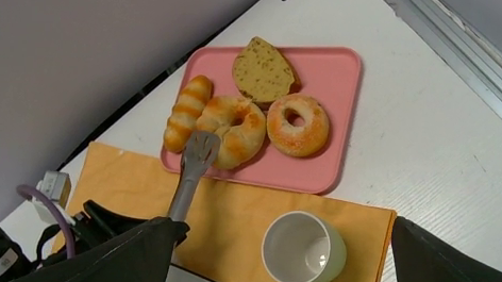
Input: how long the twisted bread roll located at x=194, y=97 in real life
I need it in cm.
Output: The longest side of the twisted bread roll located at x=194, y=97 is approximately 13.1 centimeters.
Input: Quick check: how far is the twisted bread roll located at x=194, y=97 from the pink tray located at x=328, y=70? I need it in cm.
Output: The 3D distance between the twisted bread roll located at x=194, y=97 and the pink tray located at x=328, y=70 comes to 21.3 centimeters.
